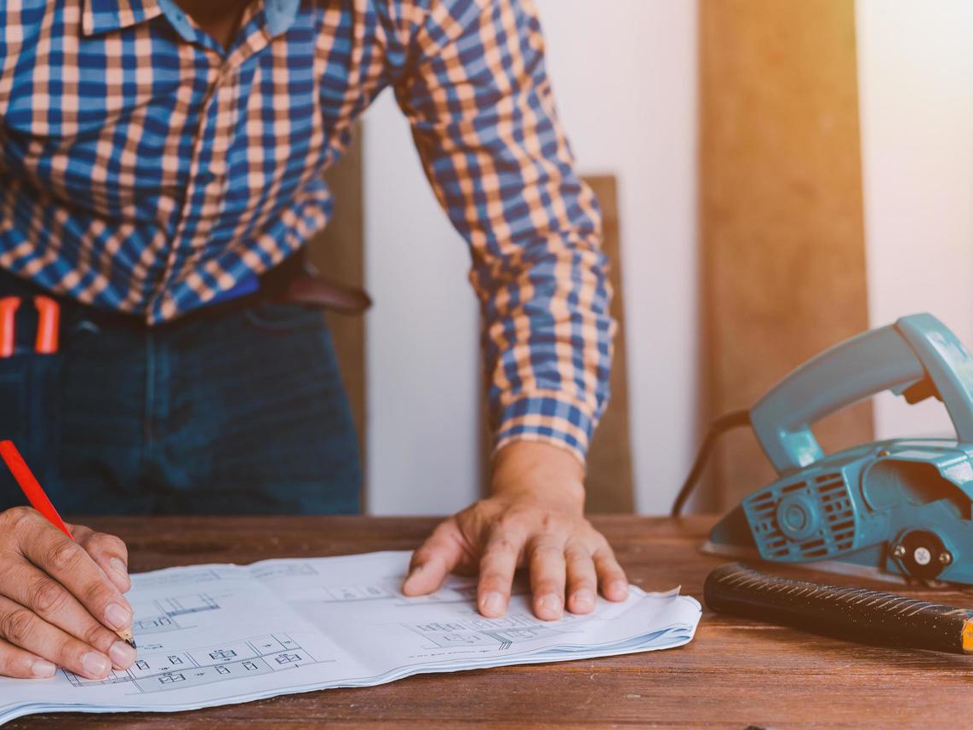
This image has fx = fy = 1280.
Seen from the camera, the blue jeans lies at a depth of 111.1 centimetres.
Of the dark tool belt @ 6,283 and the red pencil, the one nearer the lens is the red pencil.
Measured from the camera, the blueprint is 71.1 centimetres away.
